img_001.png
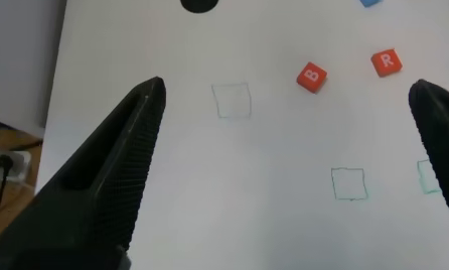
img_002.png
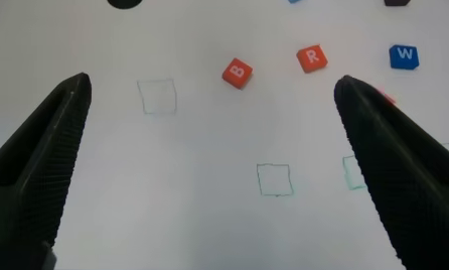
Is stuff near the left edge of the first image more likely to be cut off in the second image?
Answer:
yes
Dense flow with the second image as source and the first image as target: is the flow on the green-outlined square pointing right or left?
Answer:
right
